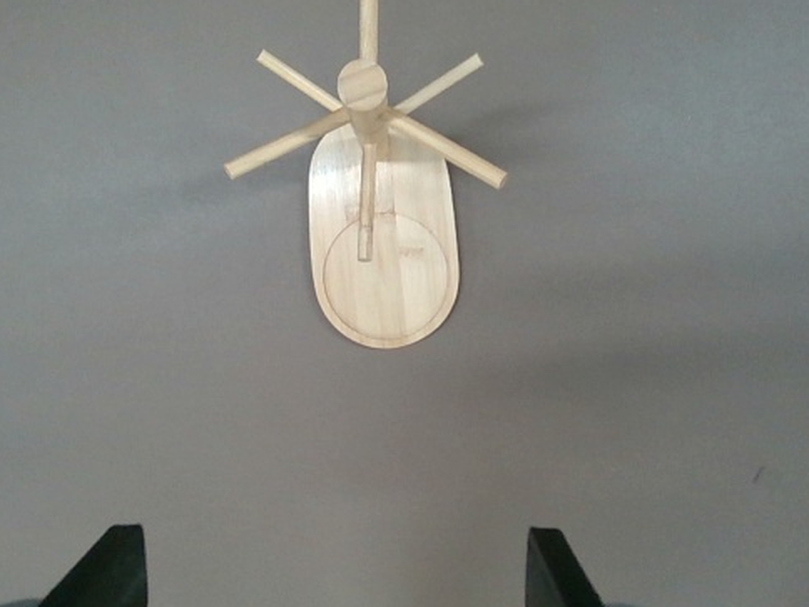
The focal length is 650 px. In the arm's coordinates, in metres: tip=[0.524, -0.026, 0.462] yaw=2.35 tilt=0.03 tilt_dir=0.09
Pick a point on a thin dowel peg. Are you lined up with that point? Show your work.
Thin dowel peg: pixel (365, 30)
Spot straight below the gripper: (376, 331)
Error right in the image ≈ 0.004 m
Error up in the image ≈ 0.197 m
Image right, in the arm's axes = (cos(yaw), sin(yaw)) = (cos(2.35), sin(2.35)) = (-0.703, 0.711)
Image up, in the arm's axes = (-sin(yaw), cos(yaw)) = (-0.711, -0.703)
Move = error right × image right + error up × image up = 0.004 × (-0.703, 0.711) + 0.197 × (-0.711, -0.703) = (-0.143, -0.136) m
Goal = tip + move = (0.524, -0.026) + (-0.143, -0.136) = (0.381, -0.162) m
Length of the move = √((-0.143)² + (-0.136)²) = 0.197 m
Lined up (within 0.02 m)? 0.197 ≥ 0.02, so no
